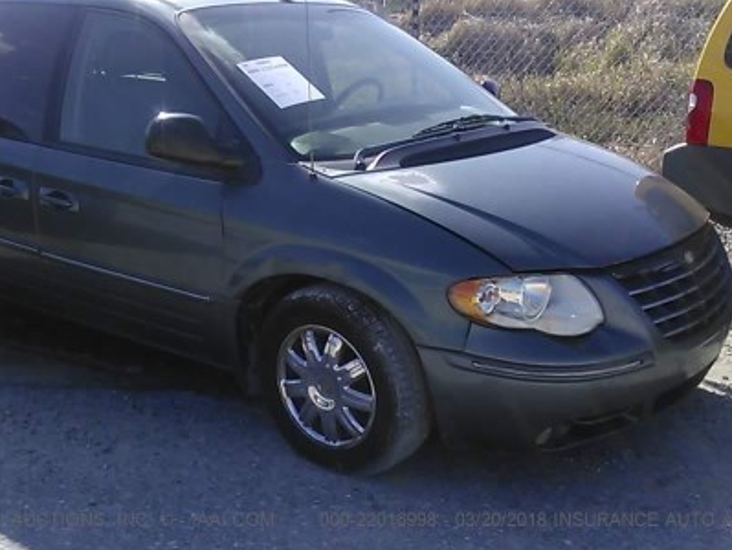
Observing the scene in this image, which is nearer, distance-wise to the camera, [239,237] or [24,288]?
[239,237]

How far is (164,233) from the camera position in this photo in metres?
4.62

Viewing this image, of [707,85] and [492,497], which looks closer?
[492,497]

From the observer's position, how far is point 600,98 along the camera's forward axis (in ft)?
35.1

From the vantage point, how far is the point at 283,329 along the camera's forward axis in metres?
4.31

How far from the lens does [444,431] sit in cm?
402

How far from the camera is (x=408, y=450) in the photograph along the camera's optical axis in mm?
4128

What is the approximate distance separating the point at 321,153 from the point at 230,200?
0.41 metres

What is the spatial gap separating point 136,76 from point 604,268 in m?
2.20

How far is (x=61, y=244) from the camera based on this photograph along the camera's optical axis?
503 cm

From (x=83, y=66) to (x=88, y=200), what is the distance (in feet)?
2.12

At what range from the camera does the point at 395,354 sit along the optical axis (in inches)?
158

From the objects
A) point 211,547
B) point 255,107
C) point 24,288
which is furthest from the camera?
point 24,288

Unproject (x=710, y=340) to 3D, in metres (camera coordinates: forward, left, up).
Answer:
(4.31, -1.30, -0.25)

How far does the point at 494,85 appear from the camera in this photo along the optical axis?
5.79m

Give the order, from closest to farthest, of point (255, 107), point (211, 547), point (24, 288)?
point (211, 547) → point (255, 107) → point (24, 288)

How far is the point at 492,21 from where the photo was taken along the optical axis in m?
12.5

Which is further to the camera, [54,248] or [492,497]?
[54,248]

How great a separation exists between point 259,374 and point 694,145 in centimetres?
311

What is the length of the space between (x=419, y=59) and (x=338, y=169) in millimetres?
1323

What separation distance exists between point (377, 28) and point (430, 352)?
7.29ft

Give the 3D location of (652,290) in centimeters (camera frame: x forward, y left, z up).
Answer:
(408, -103, -6)

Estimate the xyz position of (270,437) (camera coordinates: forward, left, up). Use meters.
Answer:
(4.65, 0.40, -0.68)
